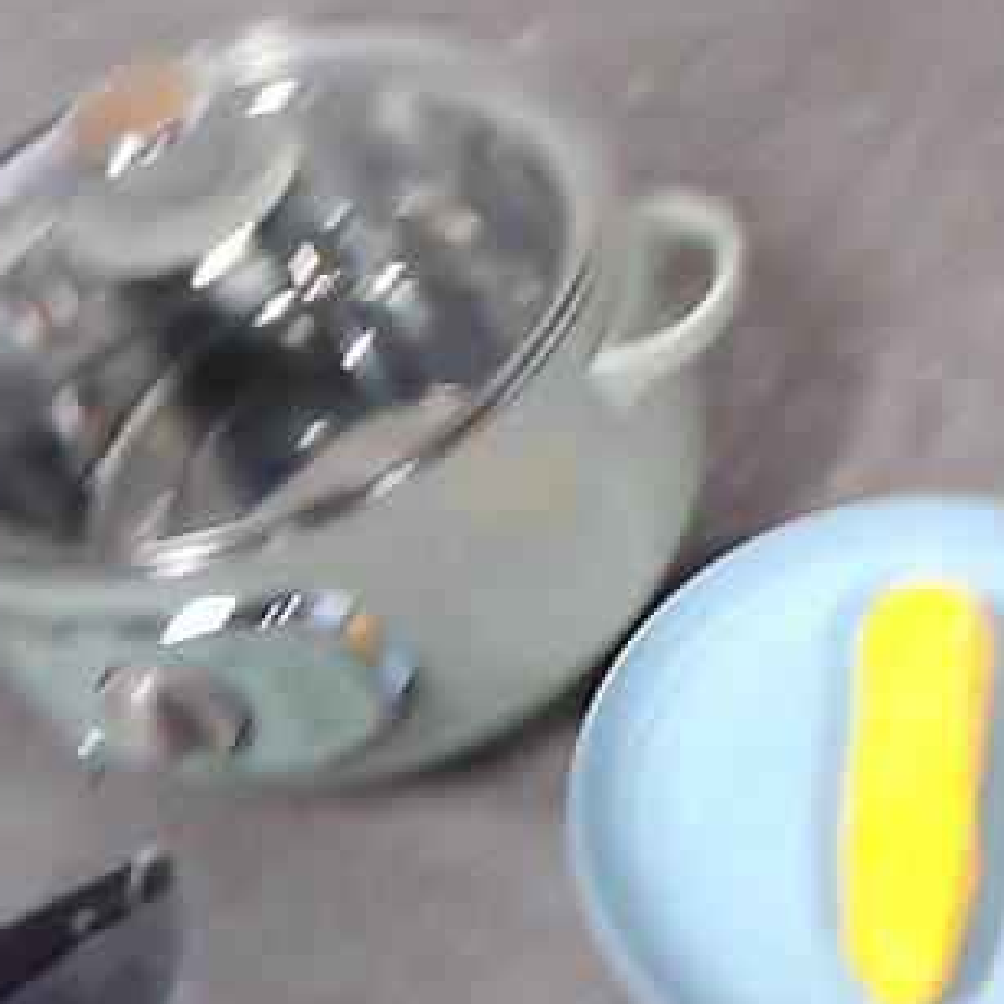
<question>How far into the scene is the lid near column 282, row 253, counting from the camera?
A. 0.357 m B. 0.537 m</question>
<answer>B</answer>
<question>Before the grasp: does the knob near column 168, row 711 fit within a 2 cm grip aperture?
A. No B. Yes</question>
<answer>A</answer>
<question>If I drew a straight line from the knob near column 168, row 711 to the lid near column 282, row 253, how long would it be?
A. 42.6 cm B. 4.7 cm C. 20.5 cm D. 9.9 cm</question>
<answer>C</answer>
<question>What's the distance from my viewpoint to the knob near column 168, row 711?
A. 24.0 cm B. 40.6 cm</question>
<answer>B</answer>
